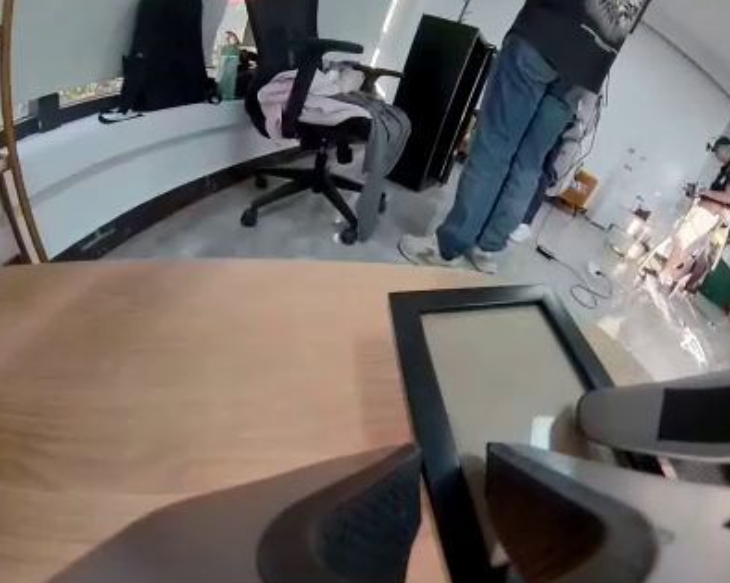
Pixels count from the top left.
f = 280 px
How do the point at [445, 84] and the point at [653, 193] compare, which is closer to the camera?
the point at [445, 84]
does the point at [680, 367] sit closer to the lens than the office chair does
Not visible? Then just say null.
no
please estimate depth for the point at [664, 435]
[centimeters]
4.8 cm
